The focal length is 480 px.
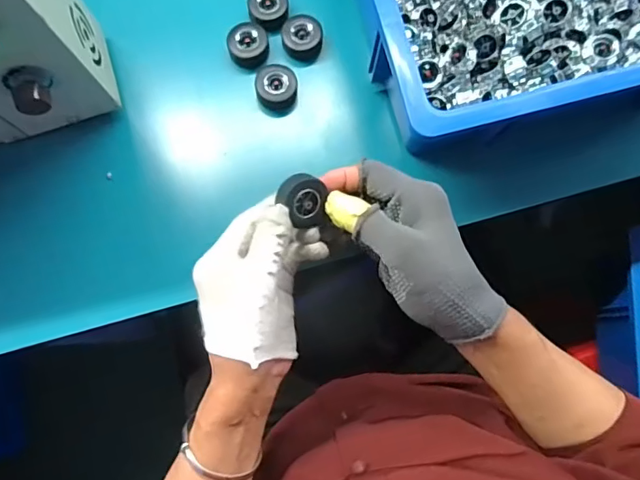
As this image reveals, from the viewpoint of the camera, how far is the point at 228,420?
13.05 inches

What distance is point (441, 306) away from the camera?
1.092 ft

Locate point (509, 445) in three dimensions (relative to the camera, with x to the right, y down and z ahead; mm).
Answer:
(137, 150, 352)

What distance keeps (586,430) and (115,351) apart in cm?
115.8

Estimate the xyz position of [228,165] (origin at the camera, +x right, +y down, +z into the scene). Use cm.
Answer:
(-15.5, -12.4, 79.5)

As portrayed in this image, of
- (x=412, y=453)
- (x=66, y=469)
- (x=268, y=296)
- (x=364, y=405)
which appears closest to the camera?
(x=268, y=296)

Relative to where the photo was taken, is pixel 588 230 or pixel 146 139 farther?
pixel 588 230

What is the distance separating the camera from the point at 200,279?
34.6 centimetres

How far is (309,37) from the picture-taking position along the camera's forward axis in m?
0.440

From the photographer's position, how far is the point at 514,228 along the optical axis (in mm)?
1180

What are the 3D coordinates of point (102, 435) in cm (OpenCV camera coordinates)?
(-54.2, 48.6, 115.6)

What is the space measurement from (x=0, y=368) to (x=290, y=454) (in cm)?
84.0

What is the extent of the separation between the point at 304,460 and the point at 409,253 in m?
0.202

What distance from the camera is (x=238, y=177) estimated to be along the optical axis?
80.0 cm

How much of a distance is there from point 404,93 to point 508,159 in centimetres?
17.1

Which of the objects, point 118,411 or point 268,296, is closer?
point 268,296

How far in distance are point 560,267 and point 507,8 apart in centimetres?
87.1

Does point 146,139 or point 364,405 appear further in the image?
point 146,139

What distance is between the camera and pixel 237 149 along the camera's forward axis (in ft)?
2.637

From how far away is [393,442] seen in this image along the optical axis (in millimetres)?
377

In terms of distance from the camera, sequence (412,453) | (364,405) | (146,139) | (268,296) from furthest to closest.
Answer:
1. (146,139)
2. (364,405)
3. (412,453)
4. (268,296)

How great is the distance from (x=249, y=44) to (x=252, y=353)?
28.2 cm

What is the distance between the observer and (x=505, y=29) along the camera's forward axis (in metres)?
0.396
